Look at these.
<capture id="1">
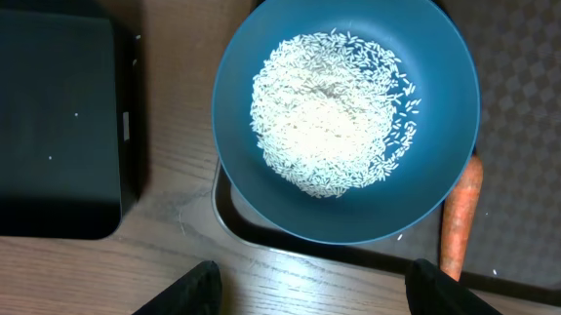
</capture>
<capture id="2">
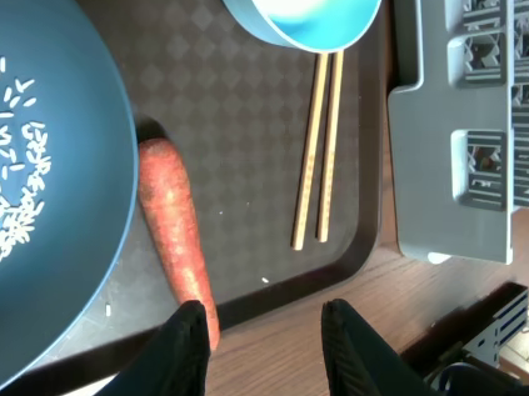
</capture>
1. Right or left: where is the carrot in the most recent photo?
left
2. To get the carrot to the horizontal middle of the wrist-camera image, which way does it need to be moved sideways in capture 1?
left
